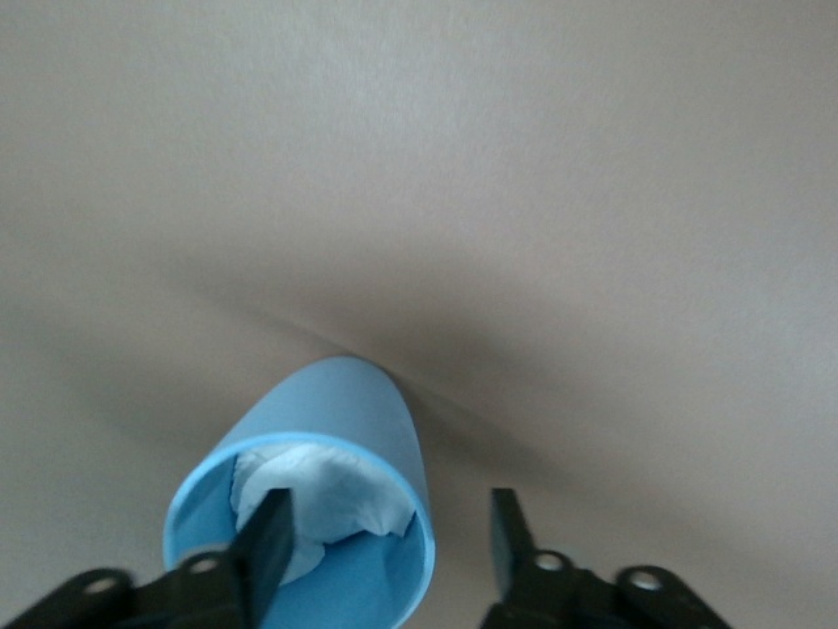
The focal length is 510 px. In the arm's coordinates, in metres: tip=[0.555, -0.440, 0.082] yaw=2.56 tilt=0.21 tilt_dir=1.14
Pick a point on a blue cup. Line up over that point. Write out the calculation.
Blue cup: at (338, 402)
Going straight down, the gripper lands at: (392, 477)
Offset right in the image ≈ -0.018 m
Offset up in the image ≈ 0.030 m
Image right, in the arm's axes = (cos(yaw), sin(yaw)) = (cos(2.56), sin(2.56)) = (-0.836, 0.549)
Image up, in the arm's axes = (-sin(yaw), cos(yaw)) = (-0.549, -0.836)
Move = offset right × image right + offset up × image up = -0.018 × (-0.836, 0.549) + 0.030 × (-0.549, -0.836) = (-0.001, -0.035) m
New position = tip + move = (0.555, -0.440) + (-0.001, -0.035) = (0.554, -0.475) m
Length of the move = √((-0.001)² + (-0.035)²) = 0.035 m
Lined up to begin with (within 0.02 m)? 0.035 ≥ 0.02, so no
